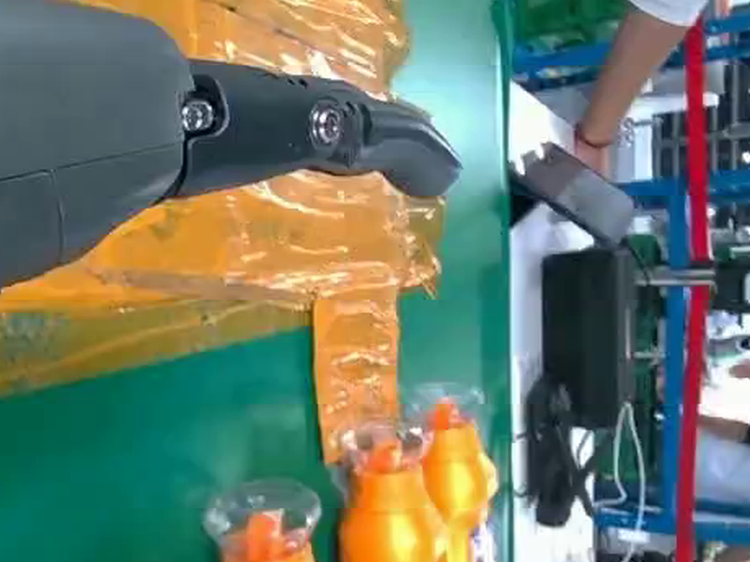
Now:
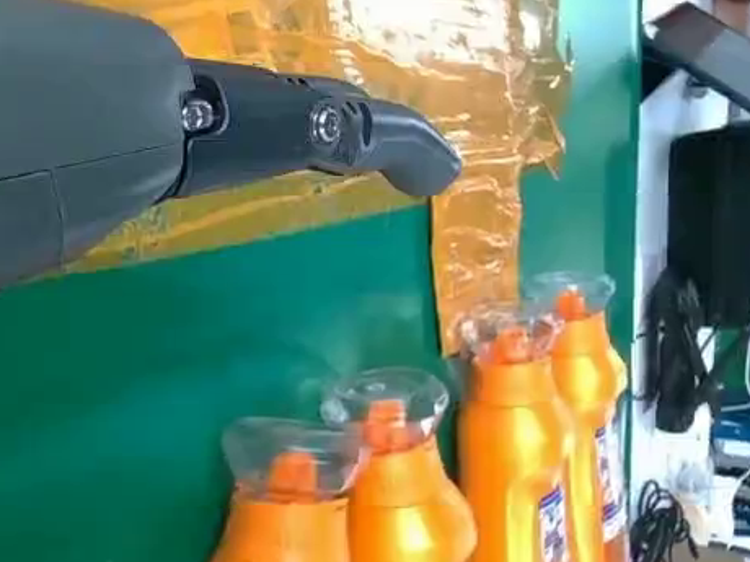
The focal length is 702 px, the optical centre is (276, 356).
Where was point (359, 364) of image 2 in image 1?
[244, 474]
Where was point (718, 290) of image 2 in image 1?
[586, 395]
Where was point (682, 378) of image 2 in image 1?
[557, 477]
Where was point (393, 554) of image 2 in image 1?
out of view
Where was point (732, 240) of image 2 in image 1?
[597, 349]
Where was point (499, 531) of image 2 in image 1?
out of view
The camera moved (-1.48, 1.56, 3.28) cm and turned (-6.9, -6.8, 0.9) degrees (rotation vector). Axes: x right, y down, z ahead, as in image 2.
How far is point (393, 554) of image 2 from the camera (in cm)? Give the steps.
In image 1: out of view, so can't triangulate
Depth by eye ≈ 34.0 cm
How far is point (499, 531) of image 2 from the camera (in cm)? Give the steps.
In image 1: out of view, so can't triangulate
Depth by eye ≈ 43.0 cm
